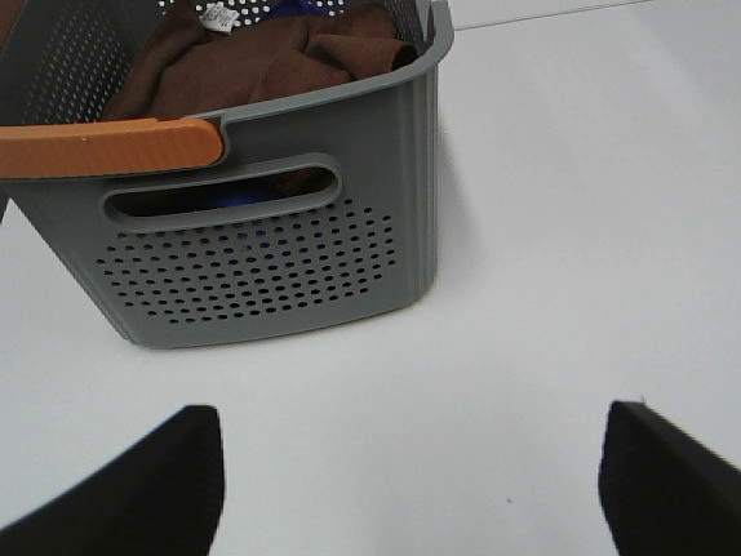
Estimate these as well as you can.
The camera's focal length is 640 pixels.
* **the dark brown towel @ (258,65) up/down offset (gripper frame) (centimeters; count down as positive):** -5.6
* **measured fingertip distance to the grey perforated basket @ (271,258) (centimeters):** 27.1
* **the dark brown towel @ (258,65) lateral offset from jaws (centimeters; use signs: + is right):** -9.5
